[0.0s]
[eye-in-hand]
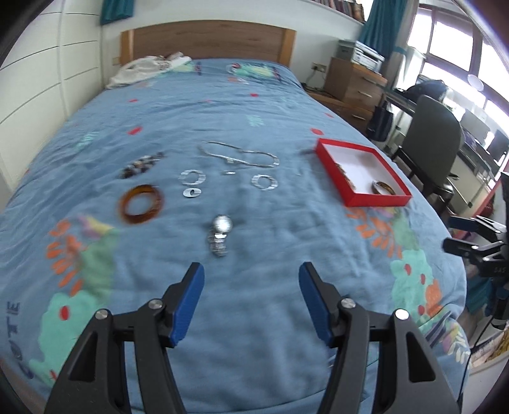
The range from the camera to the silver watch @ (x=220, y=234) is 27.5 cm.
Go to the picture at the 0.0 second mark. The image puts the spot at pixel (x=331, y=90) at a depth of 158.2 cm.
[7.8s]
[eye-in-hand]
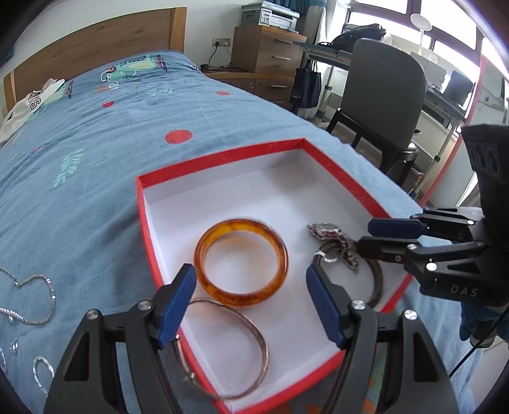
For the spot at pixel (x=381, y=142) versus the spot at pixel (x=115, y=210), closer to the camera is the spot at pixel (x=115, y=210).
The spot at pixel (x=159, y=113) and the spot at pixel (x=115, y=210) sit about 28.3 cm from each other.
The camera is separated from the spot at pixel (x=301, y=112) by 160.9 cm.
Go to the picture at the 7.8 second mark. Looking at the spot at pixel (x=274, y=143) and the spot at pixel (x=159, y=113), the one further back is the spot at pixel (x=159, y=113).
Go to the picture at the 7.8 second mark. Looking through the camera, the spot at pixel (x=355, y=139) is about 118.6 cm away.
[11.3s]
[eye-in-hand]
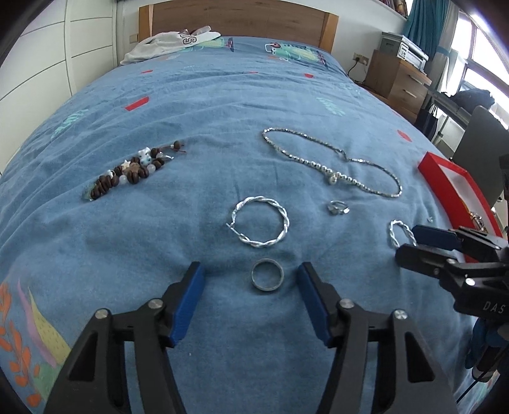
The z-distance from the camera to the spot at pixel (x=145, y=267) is 10.3 cm.
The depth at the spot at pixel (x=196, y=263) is 10.6 cm.
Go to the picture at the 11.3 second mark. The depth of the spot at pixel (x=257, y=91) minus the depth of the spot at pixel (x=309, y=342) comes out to 20.7 cm.
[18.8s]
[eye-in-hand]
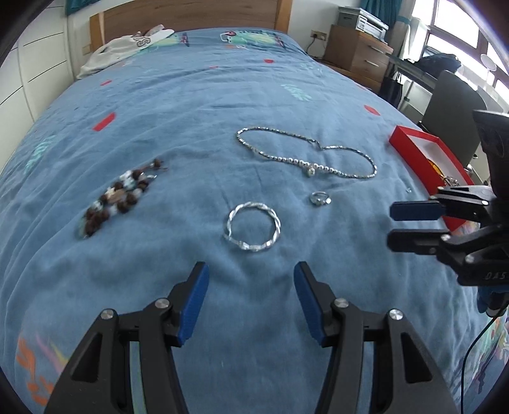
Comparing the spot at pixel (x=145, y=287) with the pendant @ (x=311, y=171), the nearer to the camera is the spot at pixel (x=145, y=287).
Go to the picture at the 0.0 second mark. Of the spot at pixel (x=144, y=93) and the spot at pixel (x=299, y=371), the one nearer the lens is the spot at pixel (x=299, y=371).
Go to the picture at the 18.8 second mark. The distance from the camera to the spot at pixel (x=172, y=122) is 20.5 cm.
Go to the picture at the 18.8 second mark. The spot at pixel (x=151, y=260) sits 12.0 cm from the camera.
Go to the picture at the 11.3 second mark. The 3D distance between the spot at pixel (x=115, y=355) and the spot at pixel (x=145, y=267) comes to 6.1 cm.
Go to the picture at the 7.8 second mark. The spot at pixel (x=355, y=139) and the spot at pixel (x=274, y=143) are 129.0 cm apart.
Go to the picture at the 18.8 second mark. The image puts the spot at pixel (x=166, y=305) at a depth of 7.3 cm.
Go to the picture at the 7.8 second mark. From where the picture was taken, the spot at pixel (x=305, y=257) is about 16.8 cm away.
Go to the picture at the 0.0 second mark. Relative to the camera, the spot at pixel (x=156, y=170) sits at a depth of 33.8 cm.
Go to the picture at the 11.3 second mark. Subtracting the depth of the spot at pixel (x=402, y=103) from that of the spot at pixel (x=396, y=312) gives -105.8 cm.
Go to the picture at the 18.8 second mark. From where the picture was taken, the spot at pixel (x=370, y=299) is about 11.9 cm away.
